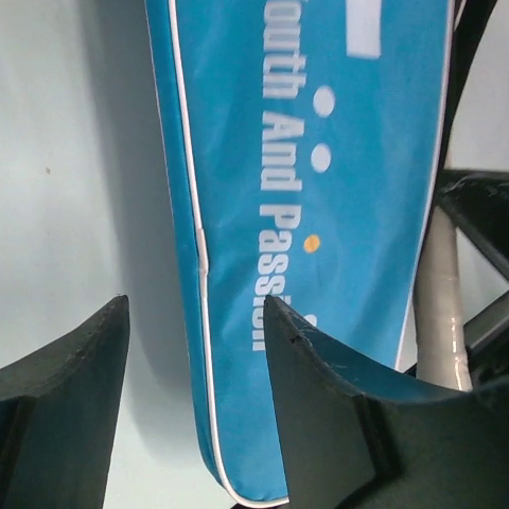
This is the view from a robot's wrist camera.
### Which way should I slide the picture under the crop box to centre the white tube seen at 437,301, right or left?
left

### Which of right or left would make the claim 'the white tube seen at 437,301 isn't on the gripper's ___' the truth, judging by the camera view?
left

